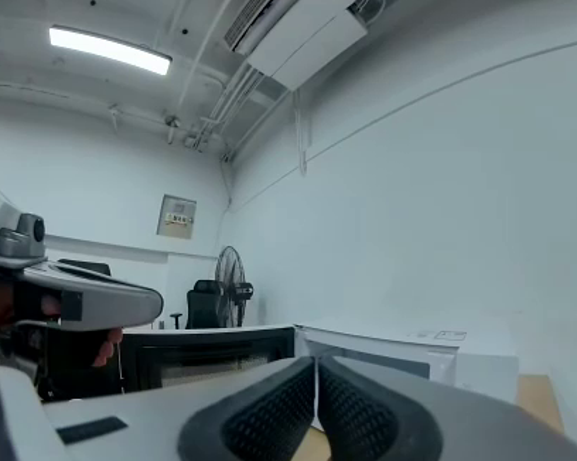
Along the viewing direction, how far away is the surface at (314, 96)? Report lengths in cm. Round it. About 190 cm
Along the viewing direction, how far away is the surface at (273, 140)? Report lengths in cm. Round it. About 232 cm
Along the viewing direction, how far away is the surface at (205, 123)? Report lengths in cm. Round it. About 254 cm
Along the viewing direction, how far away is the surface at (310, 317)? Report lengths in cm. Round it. About 137 cm
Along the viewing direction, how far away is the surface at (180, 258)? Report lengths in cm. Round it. About 265 cm
